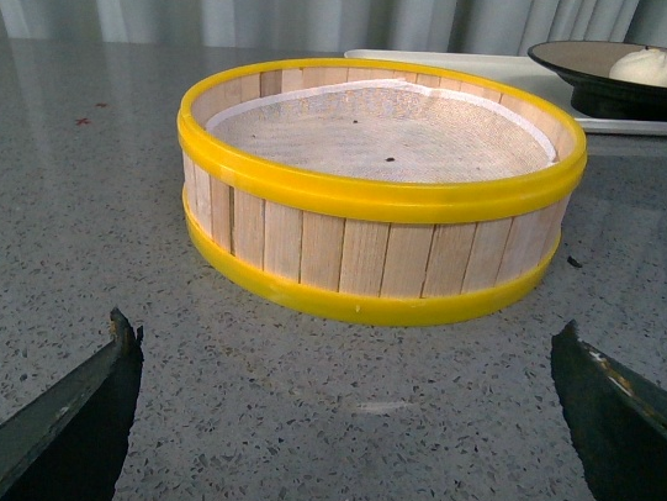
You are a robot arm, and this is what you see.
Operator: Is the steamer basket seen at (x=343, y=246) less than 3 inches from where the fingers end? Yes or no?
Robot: no
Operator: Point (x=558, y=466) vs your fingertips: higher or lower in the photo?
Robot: lower
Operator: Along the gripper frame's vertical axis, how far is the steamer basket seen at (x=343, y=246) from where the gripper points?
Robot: 1.2 inches down
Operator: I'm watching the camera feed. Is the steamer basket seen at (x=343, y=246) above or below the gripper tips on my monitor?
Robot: above
